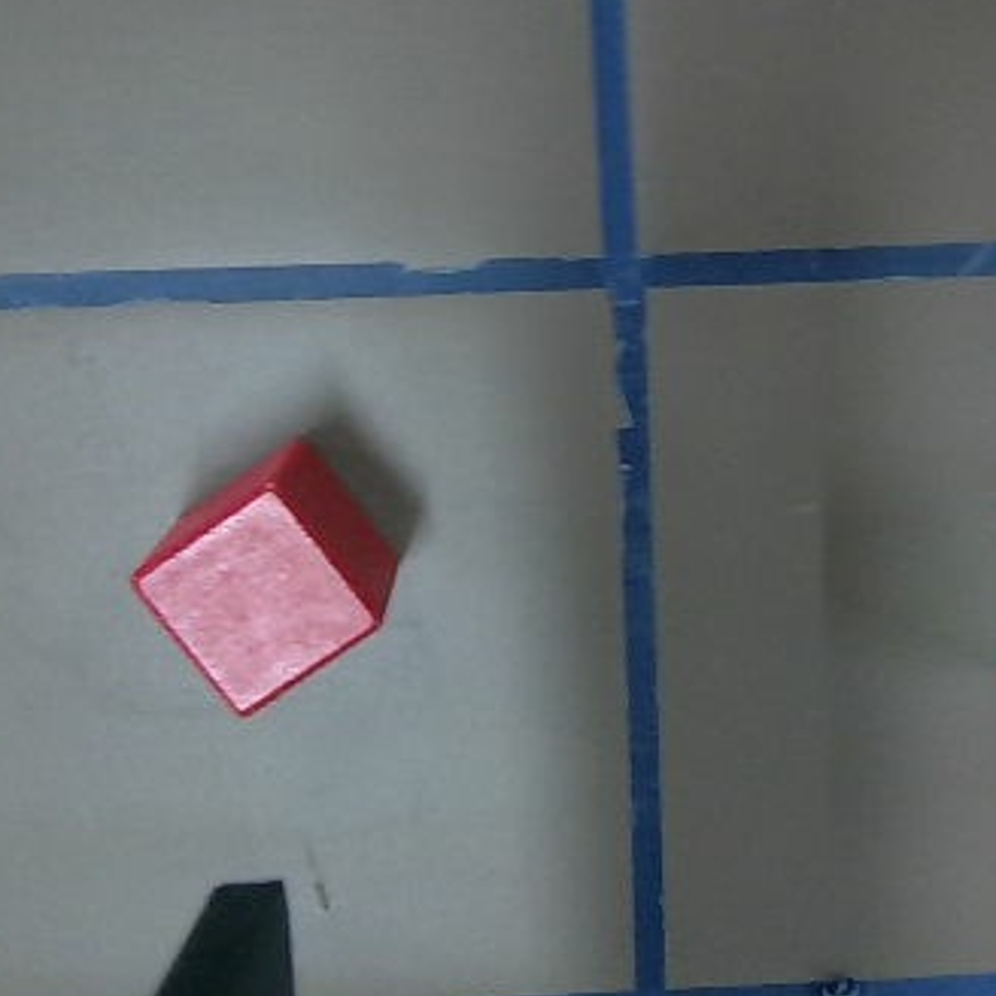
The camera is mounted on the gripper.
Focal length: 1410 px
To bring the tool in line with the red block, nudge it left.
The camera depth at the red block is 0.368m.
